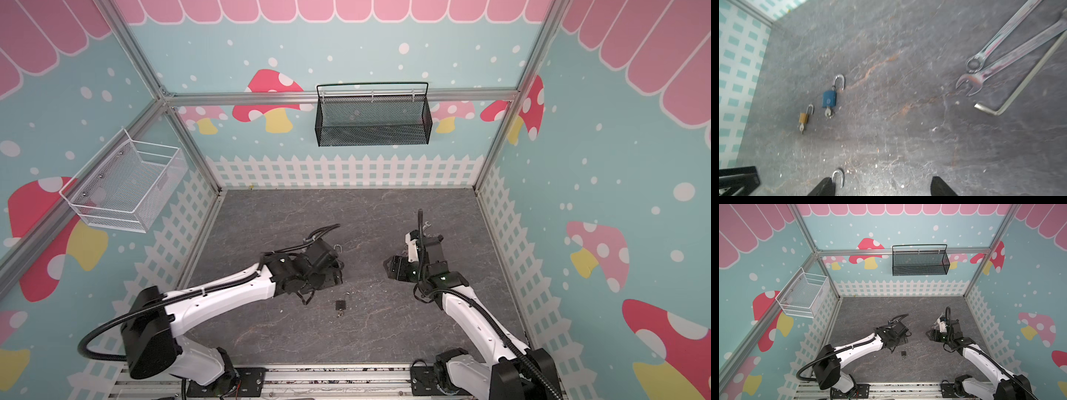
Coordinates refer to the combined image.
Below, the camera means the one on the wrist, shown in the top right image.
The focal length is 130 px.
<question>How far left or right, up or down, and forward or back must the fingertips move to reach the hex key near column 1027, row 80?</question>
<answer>Move the gripper 17.3 cm to the right, 4.8 cm up and 9.0 cm forward.</answer>
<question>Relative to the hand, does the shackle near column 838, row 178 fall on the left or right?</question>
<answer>Left, I think.</answer>
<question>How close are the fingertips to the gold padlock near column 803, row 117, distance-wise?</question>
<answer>roughly 32.0 cm</answer>
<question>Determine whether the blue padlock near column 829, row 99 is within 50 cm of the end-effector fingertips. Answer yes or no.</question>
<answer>Yes</answer>
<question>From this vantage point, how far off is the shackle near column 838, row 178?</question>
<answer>26.3 cm or so.</answer>
